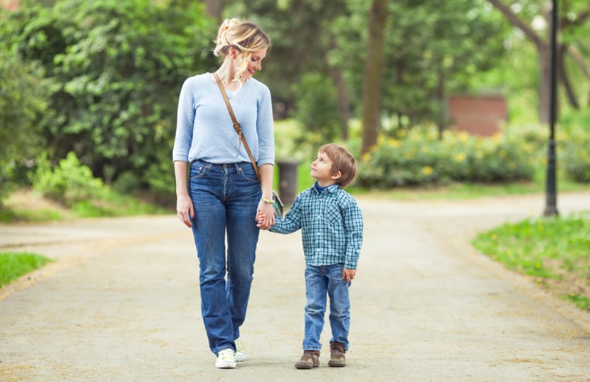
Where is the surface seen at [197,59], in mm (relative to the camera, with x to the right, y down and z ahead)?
(-1800, -2429, 18016)

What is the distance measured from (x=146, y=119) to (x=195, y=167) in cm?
1210

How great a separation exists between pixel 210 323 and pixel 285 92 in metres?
34.8

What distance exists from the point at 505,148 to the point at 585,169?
9.07 ft

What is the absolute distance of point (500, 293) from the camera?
897cm

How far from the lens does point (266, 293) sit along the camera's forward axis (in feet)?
28.6

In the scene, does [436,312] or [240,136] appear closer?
[240,136]

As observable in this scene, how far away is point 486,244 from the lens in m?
12.9

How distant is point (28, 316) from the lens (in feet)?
23.5

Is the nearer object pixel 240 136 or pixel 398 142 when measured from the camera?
pixel 240 136

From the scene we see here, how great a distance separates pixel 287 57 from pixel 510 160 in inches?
527

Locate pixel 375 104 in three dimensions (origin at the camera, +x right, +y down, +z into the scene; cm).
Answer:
(206, -221, 2502)

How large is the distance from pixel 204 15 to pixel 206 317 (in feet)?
51.9

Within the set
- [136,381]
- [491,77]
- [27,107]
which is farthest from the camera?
[491,77]

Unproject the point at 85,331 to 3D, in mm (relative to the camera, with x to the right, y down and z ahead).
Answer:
(-1425, 952, 6648)

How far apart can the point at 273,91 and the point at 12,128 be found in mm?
26625

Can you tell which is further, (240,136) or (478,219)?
(478,219)

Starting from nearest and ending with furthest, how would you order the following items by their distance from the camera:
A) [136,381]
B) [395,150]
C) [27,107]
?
[136,381]
[27,107]
[395,150]

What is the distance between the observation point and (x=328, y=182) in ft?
18.2

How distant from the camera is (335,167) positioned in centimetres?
550

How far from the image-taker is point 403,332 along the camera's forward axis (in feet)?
22.9

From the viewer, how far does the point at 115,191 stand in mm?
17766

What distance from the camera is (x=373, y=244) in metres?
12.8
